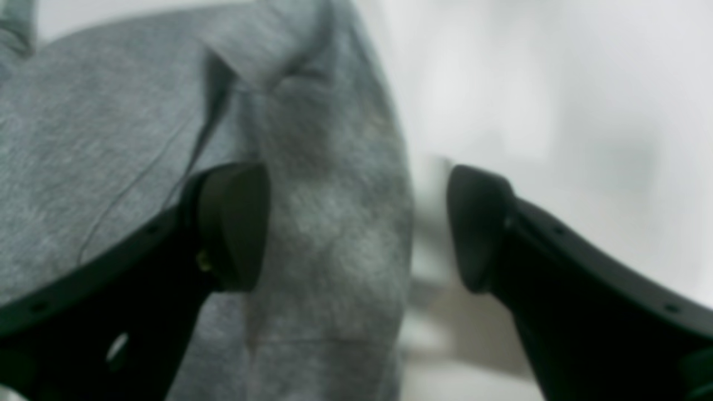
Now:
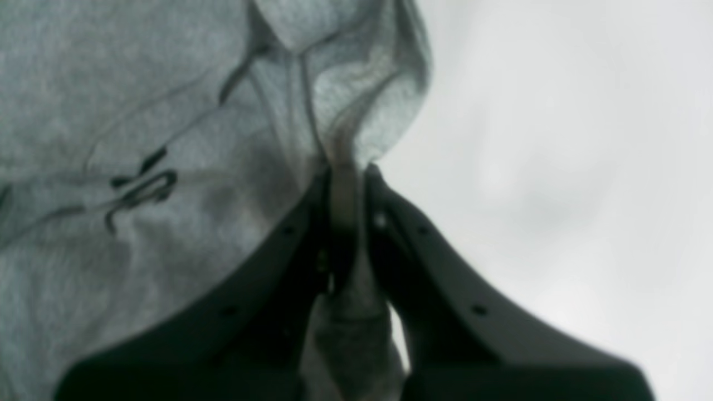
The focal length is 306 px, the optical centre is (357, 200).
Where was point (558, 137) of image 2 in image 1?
[599, 205]
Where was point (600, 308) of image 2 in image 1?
out of view
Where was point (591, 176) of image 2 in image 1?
[665, 261]
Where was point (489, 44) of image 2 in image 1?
[472, 79]
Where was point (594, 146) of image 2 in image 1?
[665, 211]
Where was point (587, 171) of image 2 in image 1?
[657, 255]
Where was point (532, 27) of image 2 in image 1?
[534, 38]
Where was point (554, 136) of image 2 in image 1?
[592, 203]
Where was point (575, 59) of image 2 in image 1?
[612, 74]
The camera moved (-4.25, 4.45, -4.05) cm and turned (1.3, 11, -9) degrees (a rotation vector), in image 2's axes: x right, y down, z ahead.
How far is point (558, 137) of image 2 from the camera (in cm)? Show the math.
Same point in image 1: (599, 205)
Lens distortion: small
With the camera's turn undone = (599, 205) rotated by (-1.3, -11, 9) degrees = (512, 240)
Parallax in y = 240 - 137 = 103 px
Pixels from centre = 240 - 200 = 40 px
Depth = (focal length * move down - pixels from centre * move ahead) / parallax = (306 * 4.45 - 40 * (-4.05)) / 103 = (1361.7 - (-162)) / 103 = 1523.7 / 103 = 14.8 cm
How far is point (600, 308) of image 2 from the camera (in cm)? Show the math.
Same point in image 1: out of view, so can't triangulate
Depth ~ 14.1 cm
